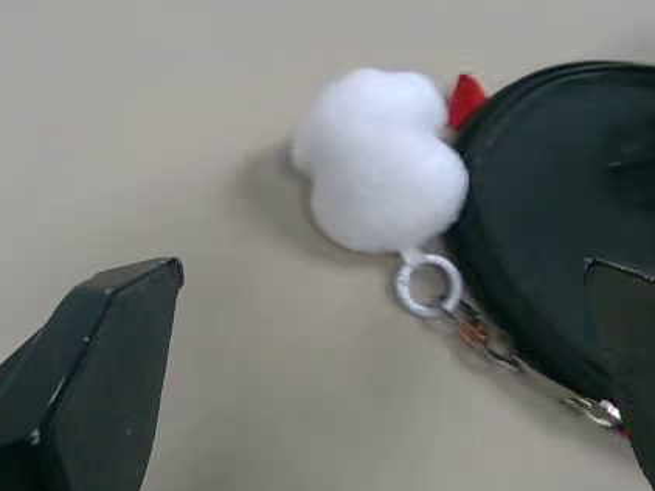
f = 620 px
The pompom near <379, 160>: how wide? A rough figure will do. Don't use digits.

Five centimetres.

